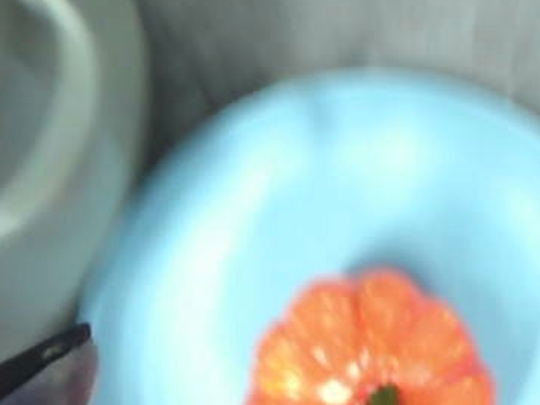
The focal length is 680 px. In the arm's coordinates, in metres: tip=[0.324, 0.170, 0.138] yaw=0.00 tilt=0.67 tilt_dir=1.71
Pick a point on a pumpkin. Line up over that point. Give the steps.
Pumpkin: pixel (366, 404)
Going straight down, the gripper lands at: (360, 366)
Offset right in the image ≈ 0.002 m
Offset up in the image ≈ -0.010 m
Image right, in the arm's axes = (cos(yaw), sin(yaw)) = (cos(0.00), sin(0.00)) = (1.000, 0.000)
Image up, in the arm's axes = (-sin(yaw), cos(yaw)) = (0.000, 1.000)
Move = offset right · image right + offset up · image up = 0.002 · (1.000, 0.000) + (-0.010) · (0.000, 1.000) = (0.002, -0.010) m
Goal = tip + move = (0.324, 0.170) + (0.002, -0.010) = (0.326, 0.160) m
Length of the move = √(0.002² + (-0.010)²) = 0.010 m
Lined up already (within 0.02 m)? 0.010 < 0.02, so yes
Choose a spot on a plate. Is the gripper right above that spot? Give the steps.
Plate: pixel (372, 182)
Going straight down, the gripper lands at: (360, 366)
Offset right in the image ≈ 0.002 m
Offset up in the image ≈ 0.073 m
Image right, in the arm's axes = (cos(yaw), sin(yaw)) = (cos(0.00), sin(0.00)) = (1.000, 0.000)
Image up, in the arm's axes = (-sin(yaw), cos(yaw)) = (0.000, 1.000)
Move = offset right · image right + offset up · image up = 0.002 · (1.000, 0.000) + 0.073 · (0.000, 1.000) = (0.002, 0.073) m
Goal = tip + move = (0.324, 0.170) + (0.002, 0.073) = (0.326, 0.243) m
Length of the move = √(0.002² + 0.073²) = 0.073 m
Lined up (within 0.02 m)? 0.073 ≥ 0.02, so no
